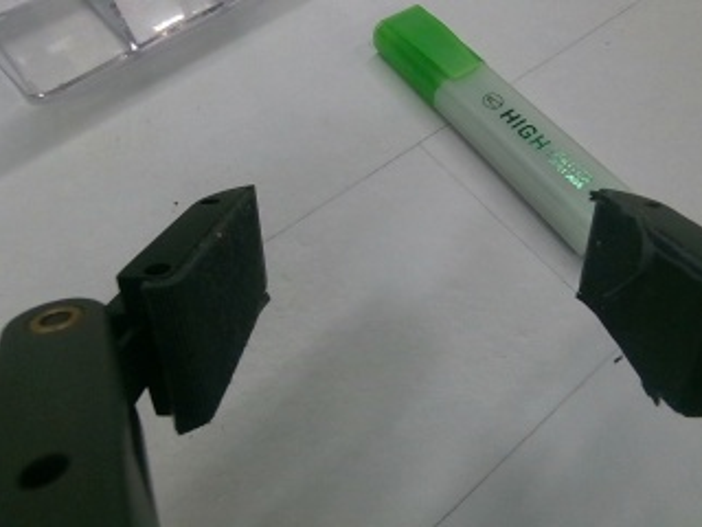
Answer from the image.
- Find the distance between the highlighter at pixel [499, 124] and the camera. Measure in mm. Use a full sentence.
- The distance from the camera to the highlighter at pixel [499, 124] is 152 mm.
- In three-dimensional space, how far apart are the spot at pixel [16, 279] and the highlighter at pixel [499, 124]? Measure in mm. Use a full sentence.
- The spot at pixel [16, 279] and the highlighter at pixel [499, 124] are 158 mm apart.
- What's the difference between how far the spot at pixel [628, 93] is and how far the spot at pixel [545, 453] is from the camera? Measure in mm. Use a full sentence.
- Depth-wise, the spot at pixel [628, 93] exceeds the spot at pixel [545, 453] by 51 mm.
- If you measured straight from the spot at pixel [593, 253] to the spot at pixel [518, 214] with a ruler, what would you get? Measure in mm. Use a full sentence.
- The distance of the spot at pixel [593, 253] from the spot at pixel [518, 214] is about 55 mm.
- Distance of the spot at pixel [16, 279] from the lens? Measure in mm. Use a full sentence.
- From the lens, the spot at pixel [16, 279] is about 154 mm away.
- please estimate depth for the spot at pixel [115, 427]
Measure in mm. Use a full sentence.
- Measured from the camera, the spot at pixel [115, 427] is 57 mm away.
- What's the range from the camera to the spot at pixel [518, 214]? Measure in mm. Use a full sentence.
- Looking through the camera, the spot at pixel [518, 214] is about 151 mm away.
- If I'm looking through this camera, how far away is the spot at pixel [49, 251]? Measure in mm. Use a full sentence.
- As far as I can tell, the spot at pixel [49, 251] is 157 mm from the camera.
